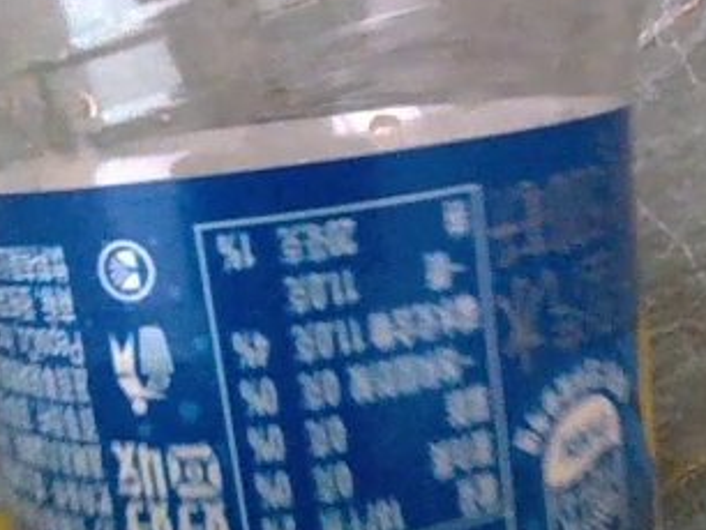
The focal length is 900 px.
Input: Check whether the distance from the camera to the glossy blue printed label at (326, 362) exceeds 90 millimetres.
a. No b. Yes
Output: a
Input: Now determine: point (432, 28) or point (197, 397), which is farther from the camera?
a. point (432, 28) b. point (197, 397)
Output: a
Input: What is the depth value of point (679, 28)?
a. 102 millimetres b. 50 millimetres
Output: a
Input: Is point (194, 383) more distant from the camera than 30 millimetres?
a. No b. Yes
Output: b
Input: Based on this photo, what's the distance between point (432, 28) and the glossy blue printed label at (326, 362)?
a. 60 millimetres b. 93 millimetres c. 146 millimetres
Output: a
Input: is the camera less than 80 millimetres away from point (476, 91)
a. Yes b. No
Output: b
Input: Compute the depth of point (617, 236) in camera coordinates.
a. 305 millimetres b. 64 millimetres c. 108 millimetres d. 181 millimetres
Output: b
